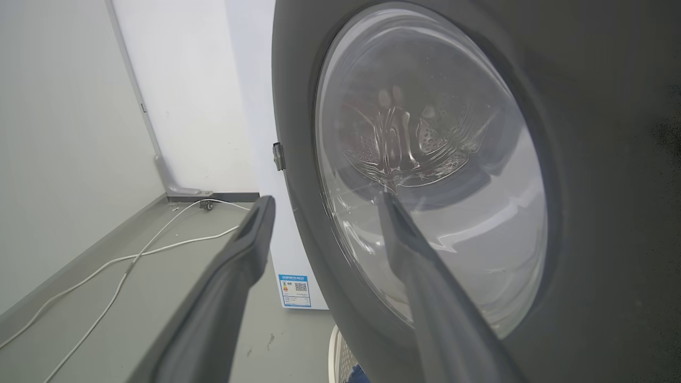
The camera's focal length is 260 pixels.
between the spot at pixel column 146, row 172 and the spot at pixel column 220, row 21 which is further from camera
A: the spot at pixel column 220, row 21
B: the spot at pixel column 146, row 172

B

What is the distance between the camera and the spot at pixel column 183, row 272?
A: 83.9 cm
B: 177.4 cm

A

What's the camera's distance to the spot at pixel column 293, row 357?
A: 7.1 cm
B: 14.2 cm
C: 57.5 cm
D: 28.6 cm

C

